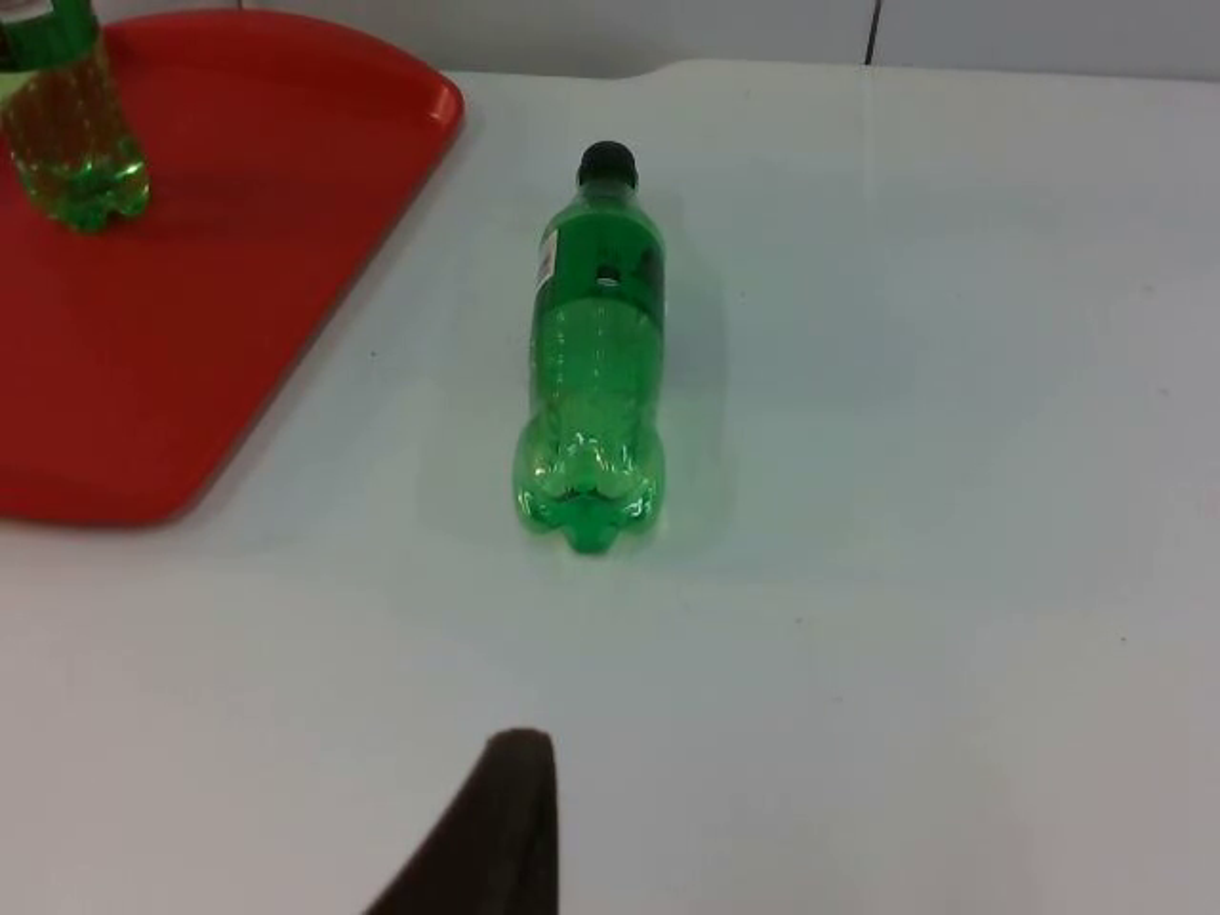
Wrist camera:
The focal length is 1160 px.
If only the left half of the picture were kept, would the part of the red tray located at (294, 132) be cropped out? no
If y grows downward from the top of the photo, does the bottle located at (591, 458) have a smaller y than the black cap located at (607, 161)? no
